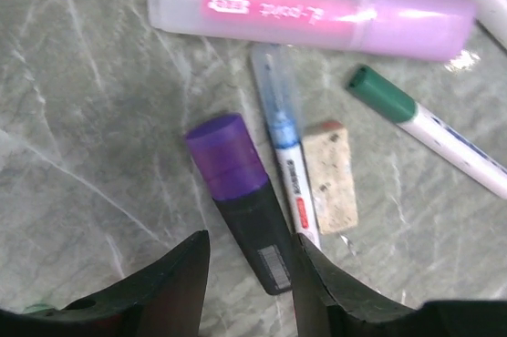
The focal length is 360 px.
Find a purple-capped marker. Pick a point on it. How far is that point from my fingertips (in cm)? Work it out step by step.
Where the fingertips would meet: at (247, 240), depth ≈ 14.9 cm
Purple-capped marker: at (222, 148), depth ≈ 14.5 cm
Ahead = object depth − fingertip depth = 14.5 − 14.9 = -0.4 cm
Right of the fingertips ≈ -1.0 cm
Down from the fingertips ≈ -3.8 cm
Distance = √(ahead² + right² + down²) = √((-0.4)² + (-1.0)² + (-3.8)²) = 3.9 cm
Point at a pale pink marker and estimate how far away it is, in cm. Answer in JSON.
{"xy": [382, 19], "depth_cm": 12.7}
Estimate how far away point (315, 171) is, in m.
0.163
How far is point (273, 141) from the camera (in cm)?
15.9
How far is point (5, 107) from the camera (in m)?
0.141
